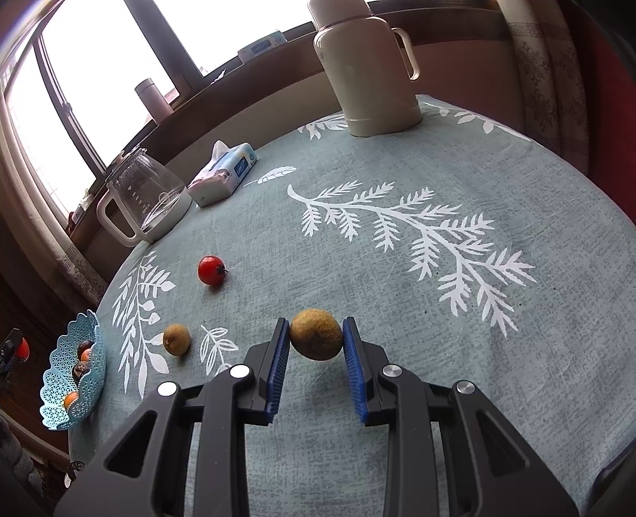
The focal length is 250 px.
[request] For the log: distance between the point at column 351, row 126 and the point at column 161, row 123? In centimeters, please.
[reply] roughly 57.2 centimeters
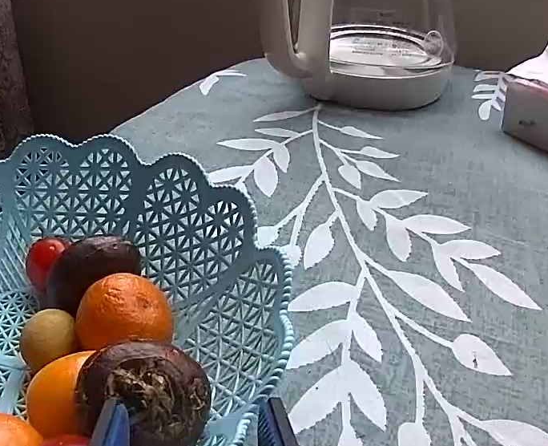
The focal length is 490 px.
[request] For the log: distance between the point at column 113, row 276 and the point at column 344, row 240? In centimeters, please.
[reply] roughly 12.5 centimeters
